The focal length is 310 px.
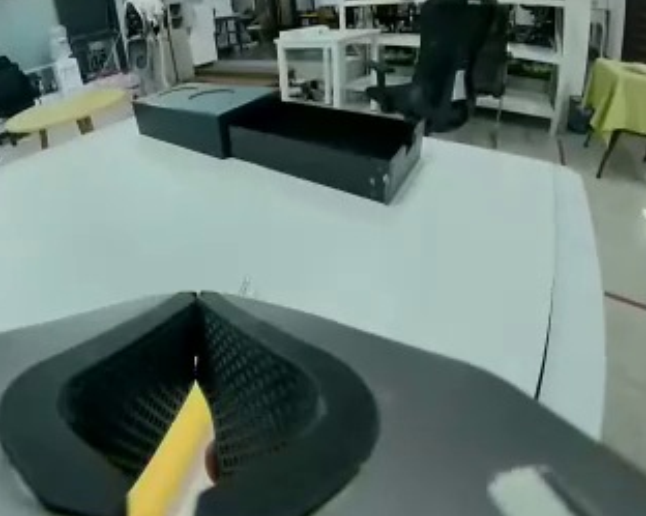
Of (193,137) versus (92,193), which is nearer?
(92,193)

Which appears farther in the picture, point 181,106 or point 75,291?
point 181,106

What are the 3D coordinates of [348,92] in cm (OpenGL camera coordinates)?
(36.2, 168.1, -308.5)

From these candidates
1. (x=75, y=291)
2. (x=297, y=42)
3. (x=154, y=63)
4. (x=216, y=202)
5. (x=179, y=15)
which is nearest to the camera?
(x=75, y=291)

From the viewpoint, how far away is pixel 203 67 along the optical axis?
410.5 centimetres

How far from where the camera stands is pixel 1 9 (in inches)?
65.93

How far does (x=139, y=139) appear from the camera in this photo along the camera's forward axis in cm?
46.4

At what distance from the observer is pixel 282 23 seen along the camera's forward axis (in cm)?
466.7

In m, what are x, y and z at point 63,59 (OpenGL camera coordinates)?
(-3.259, 2.427, -2.493)

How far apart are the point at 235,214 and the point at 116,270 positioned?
13.1 cm

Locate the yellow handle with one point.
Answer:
[170, 456]

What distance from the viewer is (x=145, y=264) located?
25.6 cm

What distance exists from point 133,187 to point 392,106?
5.487 feet

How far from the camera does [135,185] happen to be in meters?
0.353

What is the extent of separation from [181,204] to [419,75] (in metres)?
1.572

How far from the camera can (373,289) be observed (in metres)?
0.256

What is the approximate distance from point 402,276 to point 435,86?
159.3cm

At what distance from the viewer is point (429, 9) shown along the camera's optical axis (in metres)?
1.201
